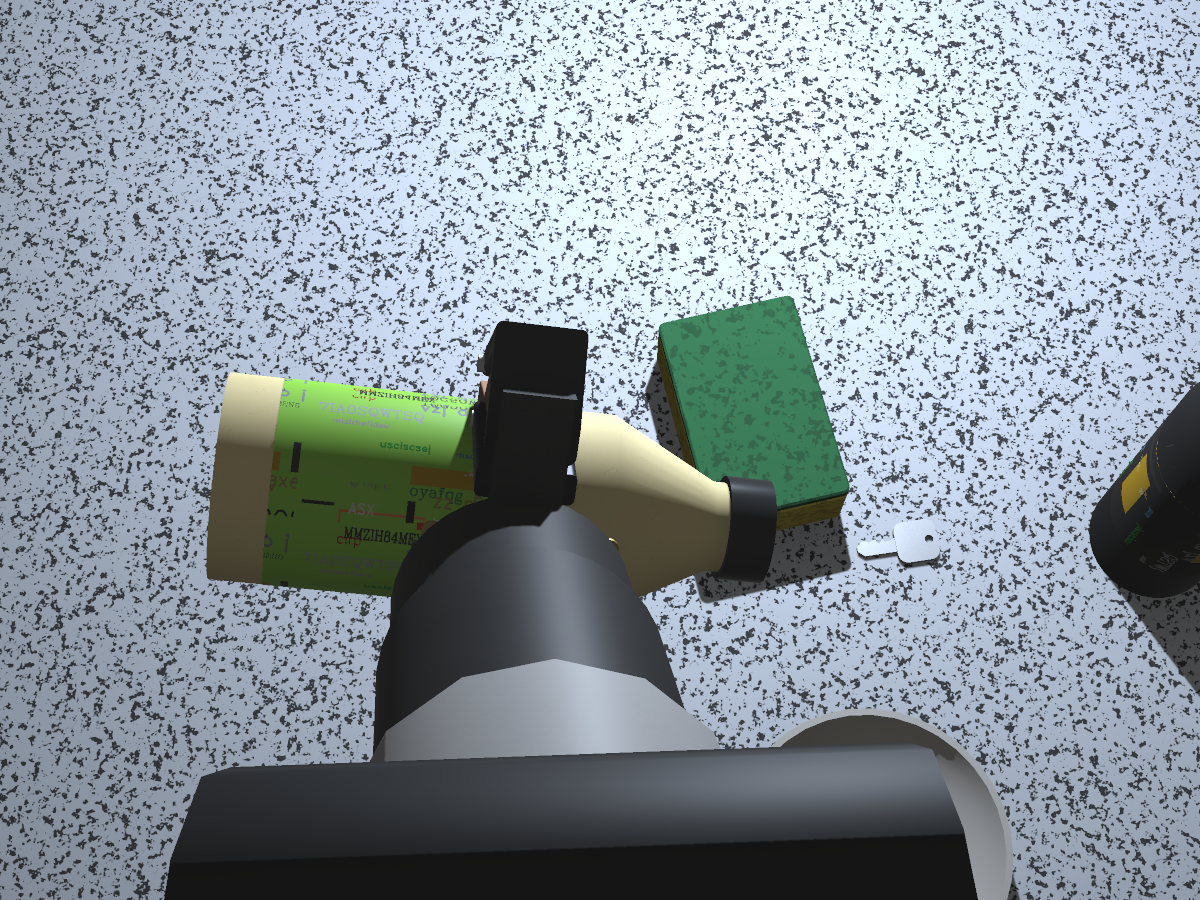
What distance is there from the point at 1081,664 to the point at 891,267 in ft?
0.72

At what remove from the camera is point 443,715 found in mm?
316

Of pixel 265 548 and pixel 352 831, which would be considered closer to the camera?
pixel 352 831

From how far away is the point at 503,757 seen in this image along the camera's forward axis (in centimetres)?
28.5

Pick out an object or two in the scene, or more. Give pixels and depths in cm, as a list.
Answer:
- bottle [409,465]: 49.0 cm

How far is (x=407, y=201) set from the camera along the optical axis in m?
0.94

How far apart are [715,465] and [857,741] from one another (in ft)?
0.47

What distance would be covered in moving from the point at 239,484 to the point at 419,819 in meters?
0.24

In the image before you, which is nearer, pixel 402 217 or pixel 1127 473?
pixel 1127 473

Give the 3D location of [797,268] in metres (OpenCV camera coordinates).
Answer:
(0.100, -0.092, 0.925)

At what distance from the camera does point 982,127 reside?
952 mm

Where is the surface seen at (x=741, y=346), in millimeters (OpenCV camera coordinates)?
(67, -49, 868)

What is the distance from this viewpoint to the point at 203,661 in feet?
2.81

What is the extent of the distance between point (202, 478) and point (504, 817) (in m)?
0.66

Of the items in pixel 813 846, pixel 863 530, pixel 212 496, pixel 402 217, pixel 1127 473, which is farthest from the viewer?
pixel 402 217

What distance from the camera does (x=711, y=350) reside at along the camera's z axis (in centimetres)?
86.7

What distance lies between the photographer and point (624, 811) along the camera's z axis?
0.826 ft

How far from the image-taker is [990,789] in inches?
31.94
